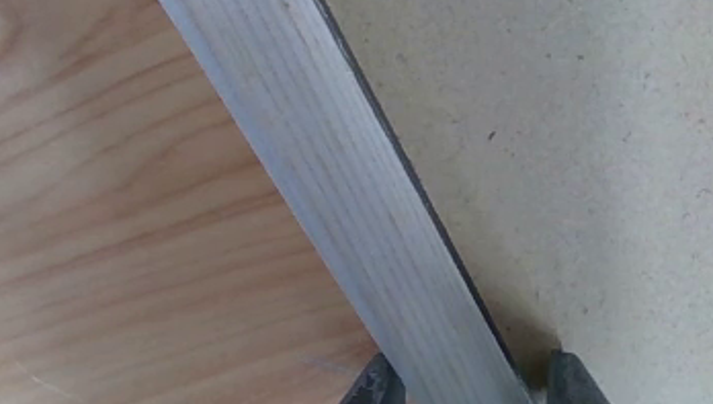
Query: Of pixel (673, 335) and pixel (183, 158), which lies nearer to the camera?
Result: Pixel (183, 158).
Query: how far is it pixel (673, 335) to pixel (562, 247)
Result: 0.030 meters.
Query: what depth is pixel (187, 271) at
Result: 0.139 meters.
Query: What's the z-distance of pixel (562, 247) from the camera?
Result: 0.142 meters.
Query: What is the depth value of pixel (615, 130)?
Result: 0.134 meters.
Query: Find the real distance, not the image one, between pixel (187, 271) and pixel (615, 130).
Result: 0.069 meters.
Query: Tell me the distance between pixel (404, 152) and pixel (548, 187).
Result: 0.024 meters.
